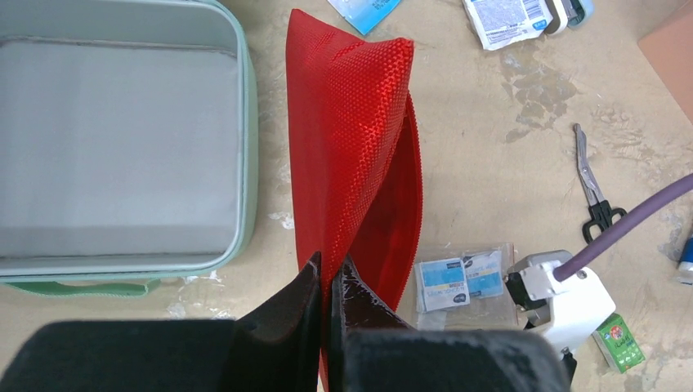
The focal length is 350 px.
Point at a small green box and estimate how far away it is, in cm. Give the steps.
Pixel: (624, 355)
Edge pixels: (602, 352), (632, 335)
Size in pixels = √((632 - 602)² + (352 - 335)²) = 34 px
Actual size ≈ 3.9 cm
Distance = focal length × actual size / size in pixels = 350 × 3.9 / 34 = 40.1 cm
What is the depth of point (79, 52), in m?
0.335
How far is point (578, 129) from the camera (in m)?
0.415
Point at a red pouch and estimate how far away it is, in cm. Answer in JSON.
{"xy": [352, 122], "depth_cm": 9.4}
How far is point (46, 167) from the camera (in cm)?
32.7
